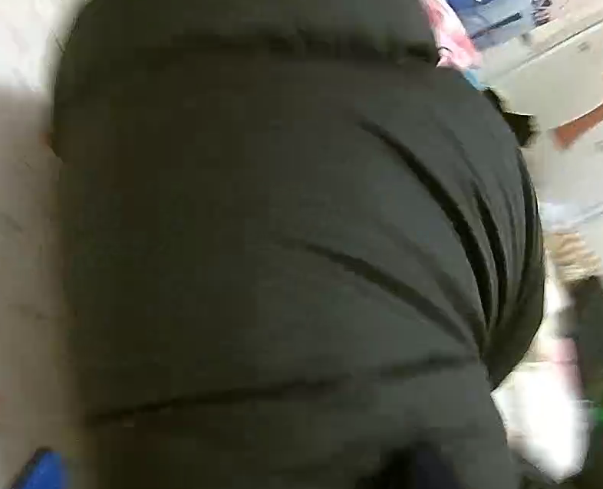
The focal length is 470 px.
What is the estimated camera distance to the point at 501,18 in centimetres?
128.8

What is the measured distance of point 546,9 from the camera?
1.272 meters

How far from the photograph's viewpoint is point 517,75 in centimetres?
160.5

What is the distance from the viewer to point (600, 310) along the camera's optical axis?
1.241m

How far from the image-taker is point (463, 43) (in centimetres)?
101.1

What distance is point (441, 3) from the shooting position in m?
0.995

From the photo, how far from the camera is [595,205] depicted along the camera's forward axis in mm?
1400

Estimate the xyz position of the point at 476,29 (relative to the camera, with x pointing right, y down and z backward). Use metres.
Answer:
(0.564, -0.696, -1.325)

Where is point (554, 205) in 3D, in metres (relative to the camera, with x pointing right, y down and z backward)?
(0.889, -0.171, -1.496)

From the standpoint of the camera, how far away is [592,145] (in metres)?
1.414

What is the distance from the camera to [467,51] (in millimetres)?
1013

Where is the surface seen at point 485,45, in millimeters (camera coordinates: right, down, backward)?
(626, -683, -1411)
